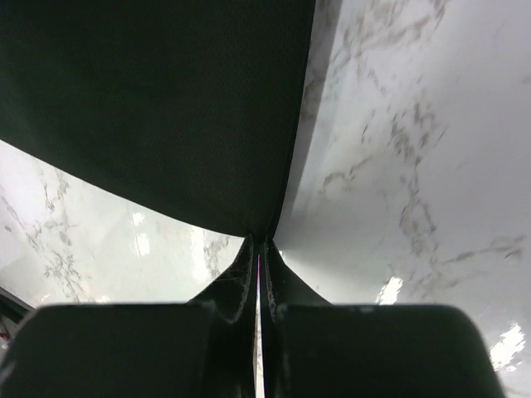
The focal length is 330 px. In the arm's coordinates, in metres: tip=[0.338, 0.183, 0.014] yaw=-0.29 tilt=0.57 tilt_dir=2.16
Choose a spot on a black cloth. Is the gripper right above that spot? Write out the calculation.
Black cloth: at (163, 101)
Going straight down, the gripper lands at: (264, 239)
Error right in the image ≈ -0.045 m
Error up in the image ≈ 0.061 m
Image right, in the arm's axes = (cos(yaw), sin(yaw)) = (cos(-0.29), sin(-0.29)) = (0.958, -0.286)
Image up, in the arm's axes = (-sin(yaw), cos(yaw)) = (0.286, 0.958)
Move = error right · image right + error up · image up = -0.045 · (0.958, -0.286) + 0.061 · (0.286, 0.958) = (-0.026, 0.071) m
Target = tip + move = (0.338, 0.183) + (-0.026, 0.071) = (0.312, 0.254) m
Distance to move = √((-0.026)² + 0.071²) = 0.076 m
Lined up (within 0.02 m)? 0.076 ≥ 0.02, so no
